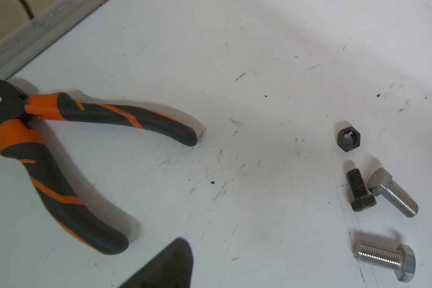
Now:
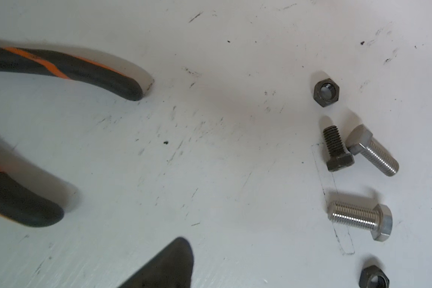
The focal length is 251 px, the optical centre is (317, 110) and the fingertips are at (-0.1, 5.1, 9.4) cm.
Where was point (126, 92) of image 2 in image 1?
[185, 139]
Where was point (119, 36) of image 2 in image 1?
[180, 93]
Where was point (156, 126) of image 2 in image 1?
[205, 168]
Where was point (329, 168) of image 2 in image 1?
[353, 208]
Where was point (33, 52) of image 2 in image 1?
[119, 107]
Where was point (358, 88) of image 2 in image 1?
[377, 135]
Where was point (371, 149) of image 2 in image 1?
[391, 190]
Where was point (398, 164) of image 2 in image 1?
[417, 205]
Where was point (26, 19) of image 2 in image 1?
[112, 81]
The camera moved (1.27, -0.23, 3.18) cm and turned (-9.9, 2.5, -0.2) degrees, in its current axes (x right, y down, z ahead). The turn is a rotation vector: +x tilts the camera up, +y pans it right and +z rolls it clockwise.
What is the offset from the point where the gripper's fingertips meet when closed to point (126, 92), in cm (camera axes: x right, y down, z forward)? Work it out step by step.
Match in image 1: (185, 139)
Lens distortion: small
Corrected for the turn = (185, 139) rotated by (9.9, -2.5, 0.2) degrees = (171, 95)
Disparity in x = 171 - 126 = 45 px
Pixels from centre = 171 - 317 = -146 px
Depth = (focal length · move right - pixels from centre · move ahead) / disparity = (251 · 1.27 - (-146) · 3.18) / 45 = (318.77 - (-464.28)) / 45 = 783.05 / 45 = 17.4 cm
Right of the camera ≈ -13.3 cm
Down from the camera ≈ -1.1 cm
Offset = (right, down, depth) - fingertips = (-13.3, -1.1, 17.4) - (-0.1, 5.1, 9.4) = (-13.2, -6.2, 8.0) cm
Between the fingers? no
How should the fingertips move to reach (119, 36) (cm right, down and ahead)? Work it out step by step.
Match in image 1: (180, 93)
Lens distortion: small
Corrected for the turn = (180, 93) rotated by (9.9, -2.5, 0.2) degrees = (161, 47)
Disparity in x = 161 - 119 = 42 px
Pixels from centre = 161 - 317 = -156 px
Depth = (focal length · move right - pixels from centre · move ahead) / disparity = (251 · 1.27 - (-156) · 3.18) / 42 = (318.77 - (-496.08)) / 42 = 814.85 / 42 = 19.4 cm
Right of the camera ≈ -15.4 cm
Down from the camera ≈ -5.4 cm
Offset = (right, down, depth) - fingertips = (-15.4, -5.4, 19.4) - (-0.1, 5.1, 9.4) = (-15.3, -10.5, 10.0) cm
Between the fingers? no
